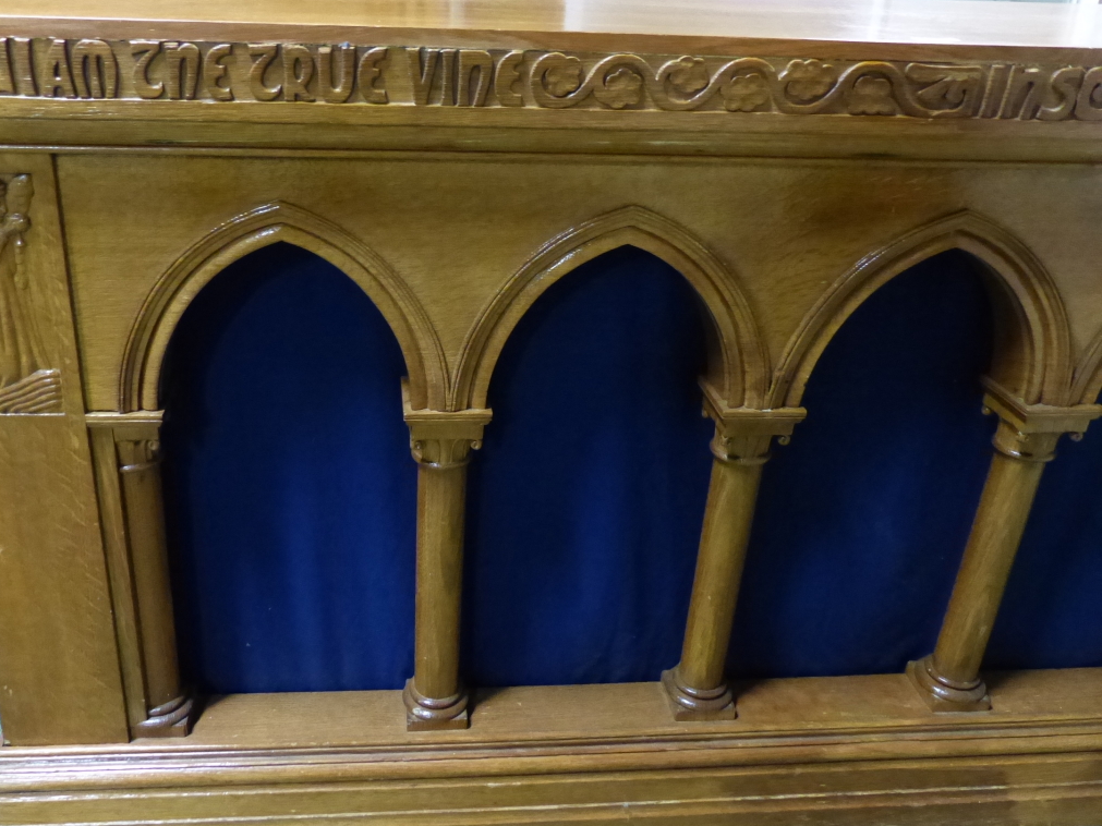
Quick one: depth of the slender turned column located at (x=439, y=562)?
[A] 164 cm
[B] 239 cm
A

Note to self: check how much farther the blue velvet panel located at (x=287, y=481) is from the camera than the surface at (x=516, y=128).
[A] 56 cm
[B] 26 cm
[C] 119 cm
B

If I'm looking through this camera, how far away is the surface at (x=847, y=216)?
[A] 81 cm
[B] 44 cm
[C] 149 cm
[D] 276 cm
C

Distance of the wooden side panel located at (x=22, y=471) from the lens?
[A] 706 cm
[B] 153 cm
[C] 71 cm
[D] 329 cm
B

